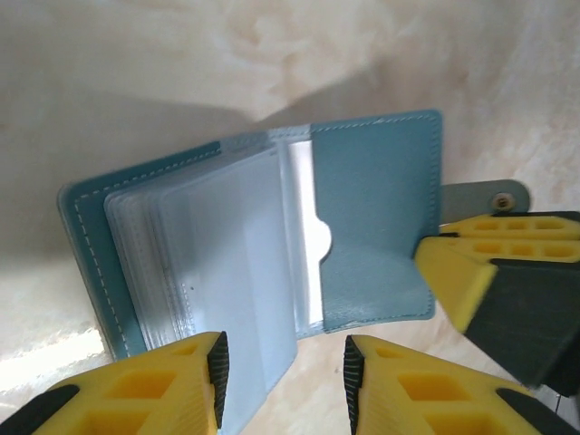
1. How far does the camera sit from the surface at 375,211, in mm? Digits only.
161
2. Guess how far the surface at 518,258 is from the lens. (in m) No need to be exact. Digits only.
0.13
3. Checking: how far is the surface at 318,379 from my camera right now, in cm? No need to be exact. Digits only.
20
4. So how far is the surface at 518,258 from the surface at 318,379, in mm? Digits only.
124
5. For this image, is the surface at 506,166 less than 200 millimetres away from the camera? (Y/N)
N
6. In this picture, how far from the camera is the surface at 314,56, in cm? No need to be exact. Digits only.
15
